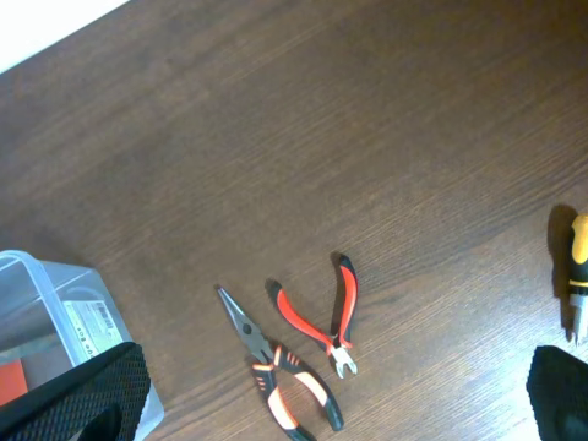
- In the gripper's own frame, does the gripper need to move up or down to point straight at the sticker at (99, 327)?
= down
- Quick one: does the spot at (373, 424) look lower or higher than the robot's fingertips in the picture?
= lower
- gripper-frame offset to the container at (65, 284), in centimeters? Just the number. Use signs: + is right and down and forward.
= [-21.8, 10.7, 19.1]
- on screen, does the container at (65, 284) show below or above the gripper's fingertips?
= above
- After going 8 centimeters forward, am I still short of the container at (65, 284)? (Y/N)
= Y
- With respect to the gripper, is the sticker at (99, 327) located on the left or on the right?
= left
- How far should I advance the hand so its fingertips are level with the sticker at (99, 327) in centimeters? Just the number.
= 18.6
